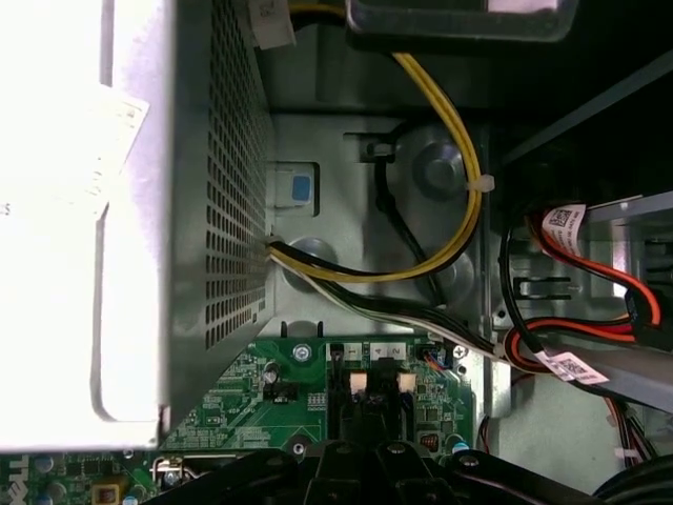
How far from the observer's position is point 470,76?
6.30 inches

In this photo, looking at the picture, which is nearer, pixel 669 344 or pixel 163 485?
pixel 669 344

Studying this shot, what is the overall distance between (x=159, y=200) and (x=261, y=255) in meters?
0.103

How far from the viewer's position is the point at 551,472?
0.700ft

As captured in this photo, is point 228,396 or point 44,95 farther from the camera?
point 228,396

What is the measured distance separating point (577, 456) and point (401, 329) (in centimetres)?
11.9

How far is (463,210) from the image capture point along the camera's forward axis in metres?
0.208

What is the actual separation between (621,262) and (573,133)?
0.312 ft

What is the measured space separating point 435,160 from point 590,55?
3.20 inches

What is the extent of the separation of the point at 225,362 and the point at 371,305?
112 millimetres

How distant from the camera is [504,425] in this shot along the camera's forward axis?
0.211m

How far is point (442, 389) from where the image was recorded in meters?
0.193

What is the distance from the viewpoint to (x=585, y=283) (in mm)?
205

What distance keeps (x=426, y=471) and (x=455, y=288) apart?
0.123m

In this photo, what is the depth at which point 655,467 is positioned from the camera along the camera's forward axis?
14.3 cm

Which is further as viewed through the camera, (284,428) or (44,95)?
(284,428)

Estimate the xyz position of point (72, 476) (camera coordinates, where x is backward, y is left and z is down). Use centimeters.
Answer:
(-18.1, 11.6, 9.6)

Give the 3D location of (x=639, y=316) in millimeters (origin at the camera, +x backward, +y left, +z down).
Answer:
(-127, -94, 18)

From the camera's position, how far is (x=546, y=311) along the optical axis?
0.203 meters

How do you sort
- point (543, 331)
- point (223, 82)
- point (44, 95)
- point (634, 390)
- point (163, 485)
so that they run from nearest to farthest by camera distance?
point (44, 95) → point (223, 82) → point (634, 390) → point (543, 331) → point (163, 485)

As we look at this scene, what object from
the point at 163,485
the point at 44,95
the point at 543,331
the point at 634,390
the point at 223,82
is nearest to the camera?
the point at 44,95

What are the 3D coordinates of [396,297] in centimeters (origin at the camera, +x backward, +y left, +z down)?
(-20.3, -3.0, 1.9)

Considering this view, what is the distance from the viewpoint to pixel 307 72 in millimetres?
161
